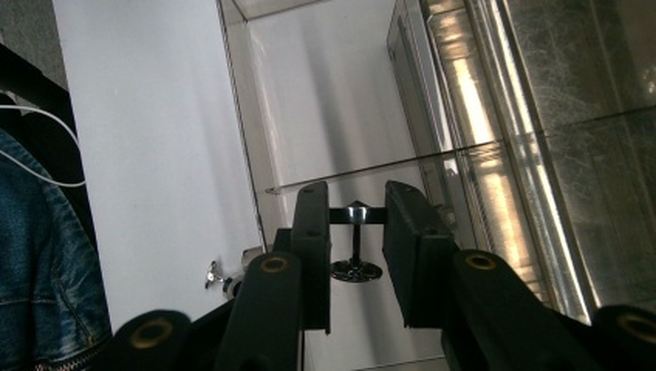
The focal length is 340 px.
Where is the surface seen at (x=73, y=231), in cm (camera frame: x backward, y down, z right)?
(-28.2, 3.9, -21.4)

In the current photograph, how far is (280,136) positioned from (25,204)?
0.222 meters

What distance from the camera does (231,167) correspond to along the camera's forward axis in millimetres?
202

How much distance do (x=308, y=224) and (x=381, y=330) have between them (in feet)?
0.447

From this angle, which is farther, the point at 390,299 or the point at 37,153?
the point at 37,153

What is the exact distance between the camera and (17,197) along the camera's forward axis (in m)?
0.261

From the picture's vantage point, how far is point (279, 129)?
20.2 centimetres

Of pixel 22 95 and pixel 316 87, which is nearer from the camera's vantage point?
pixel 316 87

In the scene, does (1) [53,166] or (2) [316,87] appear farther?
(1) [53,166]

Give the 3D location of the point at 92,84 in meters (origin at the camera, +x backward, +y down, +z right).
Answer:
(-0.210, -0.064, -0.148)

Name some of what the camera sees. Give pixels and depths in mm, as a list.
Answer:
- box floor [325,116]: 201 mm

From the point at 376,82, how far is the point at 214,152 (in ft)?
0.348

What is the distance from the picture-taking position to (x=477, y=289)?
0.203ft

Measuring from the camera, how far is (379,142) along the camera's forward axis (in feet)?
0.649

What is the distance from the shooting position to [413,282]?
77 mm

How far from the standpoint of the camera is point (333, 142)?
0.654ft

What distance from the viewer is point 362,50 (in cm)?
20.2

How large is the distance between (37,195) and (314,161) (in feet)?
0.819
